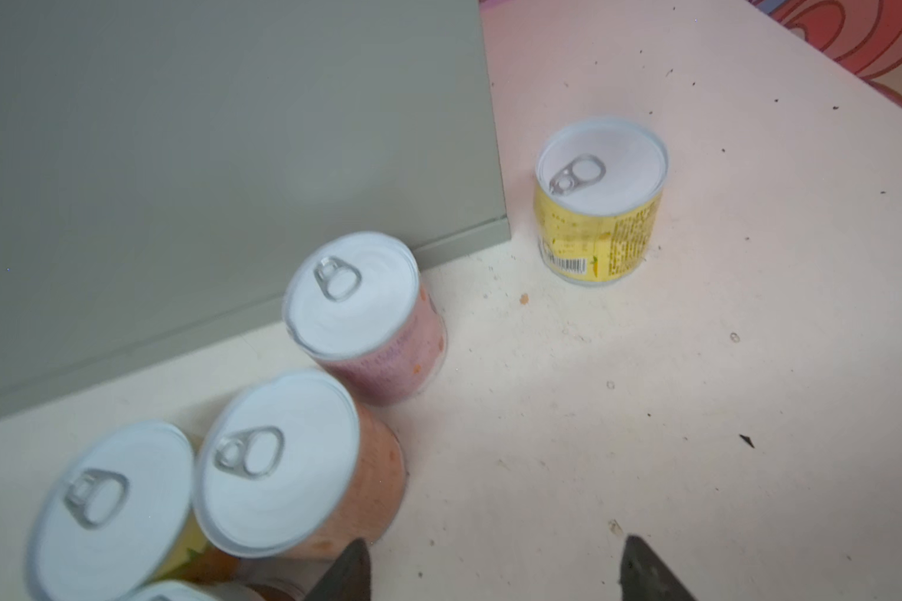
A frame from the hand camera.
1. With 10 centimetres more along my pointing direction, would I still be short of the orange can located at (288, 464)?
Nope.
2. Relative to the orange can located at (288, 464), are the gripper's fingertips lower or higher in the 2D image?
Lower.
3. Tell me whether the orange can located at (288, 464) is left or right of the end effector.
left
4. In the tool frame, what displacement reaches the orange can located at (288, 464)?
8.5 centimetres left, 3.8 centimetres down, 7.0 centimetres forward.
